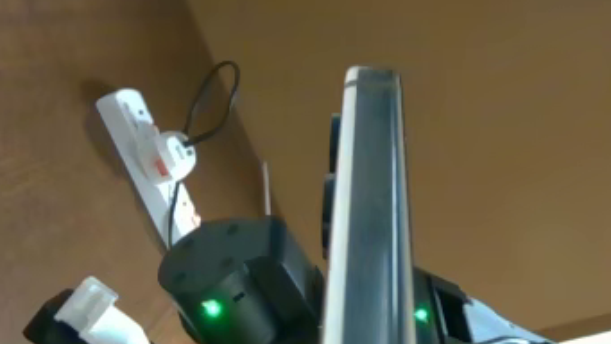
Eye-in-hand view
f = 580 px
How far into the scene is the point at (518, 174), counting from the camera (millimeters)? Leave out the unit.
943
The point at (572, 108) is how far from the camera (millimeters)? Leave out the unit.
901
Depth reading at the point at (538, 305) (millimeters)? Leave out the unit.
981
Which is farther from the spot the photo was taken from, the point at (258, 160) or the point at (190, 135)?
point at (258, 160)
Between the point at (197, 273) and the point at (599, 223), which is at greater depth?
point at (599, 223)
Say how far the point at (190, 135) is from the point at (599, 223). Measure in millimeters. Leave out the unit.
670
